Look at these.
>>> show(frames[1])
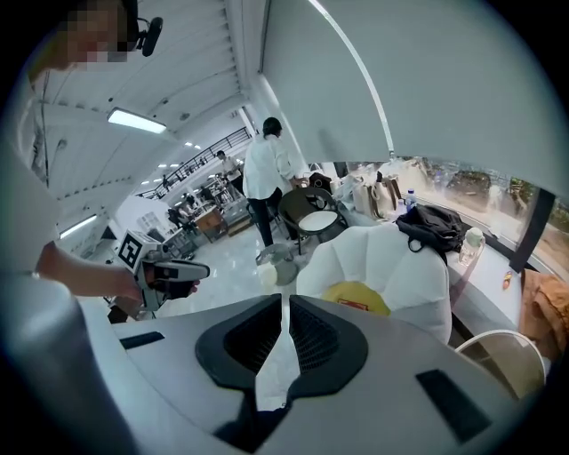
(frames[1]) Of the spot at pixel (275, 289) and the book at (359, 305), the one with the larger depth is the spot at pixel (275, 289).
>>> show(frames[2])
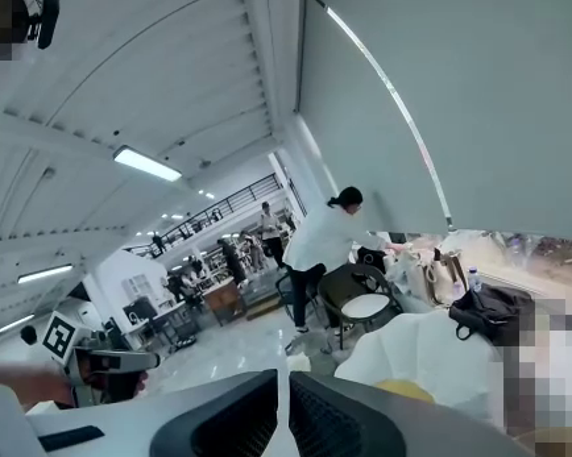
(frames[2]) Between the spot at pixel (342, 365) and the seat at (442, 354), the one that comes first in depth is the seat at (442, 354).
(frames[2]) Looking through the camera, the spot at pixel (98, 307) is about 3.365 metres away.
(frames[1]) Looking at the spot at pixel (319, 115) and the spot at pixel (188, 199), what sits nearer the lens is the spot at pixel (319, 115).
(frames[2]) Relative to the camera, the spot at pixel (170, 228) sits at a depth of 4.193 metres.
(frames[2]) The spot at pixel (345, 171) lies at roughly 2.166 metres from the camera.
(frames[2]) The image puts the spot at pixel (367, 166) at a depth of 1.644 metres.
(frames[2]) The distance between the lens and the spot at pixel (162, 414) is 0.045 metres.
